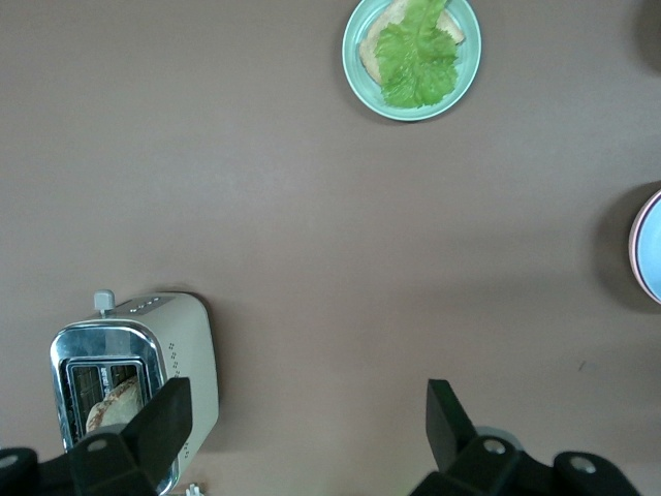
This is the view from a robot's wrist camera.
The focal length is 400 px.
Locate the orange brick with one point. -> I can't answer that: there isn't an orange brick in the photo.
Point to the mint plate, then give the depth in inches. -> x=357, y=78, 23.0 inches
